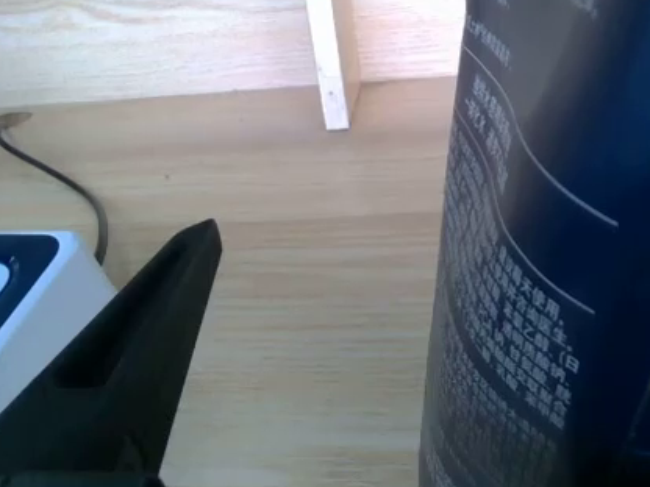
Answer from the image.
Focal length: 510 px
Relative to the camera, is the point at (x=19, y=465) farther off than the point at (x=258, y=425)?
=> No
Camera-to-point at (x=153, y=122) range in mm? No need to be exact.
=> Roughly 423 mm
dist the point at (x=160, y=355) to the point at (x=210, y=465) in mm? No need to be exact.
=> Roughly 101 mm
How much is the distance from the point at (x=153, y=122) to the point at (x=235, y=308) in mm? No need to be exact.
=> Roughly 244 mm
Tell me how far it is between the point at (x=258, y=425) and the point at (x=19, y=465). Measure in mm. No need to be exact.
=> Roughly 123 mm
Quick one: depth of the point at (x=397, y=74) in mm? No need to be exact.
=> Roughly 441 mm
Which one is closer to the lens, the point at (x=160, y=355) or the point at (x=210, y=465), in this image?
=> The point at (x=160, y=355)
